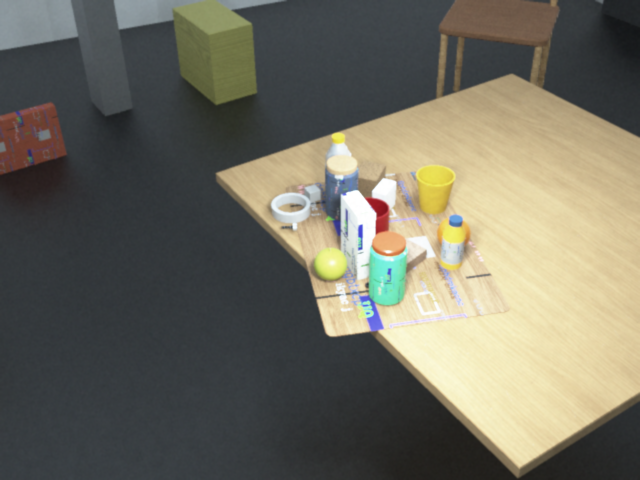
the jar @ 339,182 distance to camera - 1.82 m
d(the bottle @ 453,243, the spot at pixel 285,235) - 0.40 m
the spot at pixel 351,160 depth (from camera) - 1.84 m
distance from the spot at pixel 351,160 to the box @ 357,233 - 0.26 m
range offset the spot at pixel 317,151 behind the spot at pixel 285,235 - 0.30 m
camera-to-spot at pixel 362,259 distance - 1.68 m
